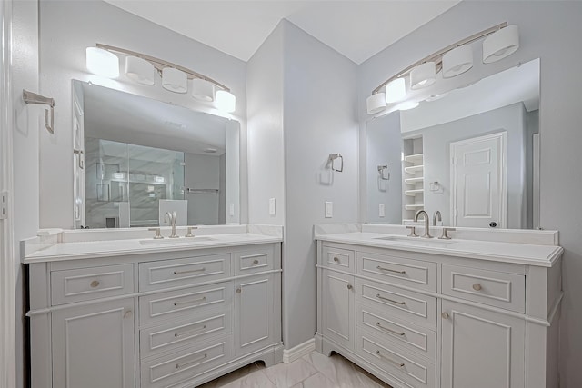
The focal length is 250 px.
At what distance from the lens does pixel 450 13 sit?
180cm

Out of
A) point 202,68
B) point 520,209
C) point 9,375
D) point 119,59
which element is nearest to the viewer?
point 9,375

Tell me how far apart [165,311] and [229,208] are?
100cm

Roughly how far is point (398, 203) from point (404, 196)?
2.9 inches

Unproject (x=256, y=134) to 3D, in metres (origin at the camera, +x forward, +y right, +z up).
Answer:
(2.26, -0.31, 0.53)

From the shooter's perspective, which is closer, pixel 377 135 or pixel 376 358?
pixel 376 358

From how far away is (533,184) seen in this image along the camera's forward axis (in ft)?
4.68

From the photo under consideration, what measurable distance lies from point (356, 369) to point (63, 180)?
7.57 feet

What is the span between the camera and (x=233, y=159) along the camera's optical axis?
232cm

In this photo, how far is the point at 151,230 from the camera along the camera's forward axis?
186 cm

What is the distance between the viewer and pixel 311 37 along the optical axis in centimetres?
211

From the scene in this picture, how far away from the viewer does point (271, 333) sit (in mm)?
1843

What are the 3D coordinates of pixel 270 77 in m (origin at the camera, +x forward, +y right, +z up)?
(2.09, -0.17, 0.97)

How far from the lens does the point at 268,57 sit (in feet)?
6.93

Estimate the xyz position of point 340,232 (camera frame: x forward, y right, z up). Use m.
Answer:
(2.24, 0.44, -0.34)

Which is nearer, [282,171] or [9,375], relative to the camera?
[9,375]

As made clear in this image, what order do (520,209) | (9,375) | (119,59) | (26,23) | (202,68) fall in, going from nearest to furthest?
1. (9,375)
2. (26,23)
3. (520,209)
4. (119,59)
5. (202,68)

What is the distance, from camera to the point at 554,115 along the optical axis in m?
1.37

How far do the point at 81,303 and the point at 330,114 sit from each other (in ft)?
6.89

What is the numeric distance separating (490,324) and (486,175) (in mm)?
930

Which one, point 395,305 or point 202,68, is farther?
point 202,68

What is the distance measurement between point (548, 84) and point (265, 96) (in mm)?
1819

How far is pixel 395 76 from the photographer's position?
2.10 meters
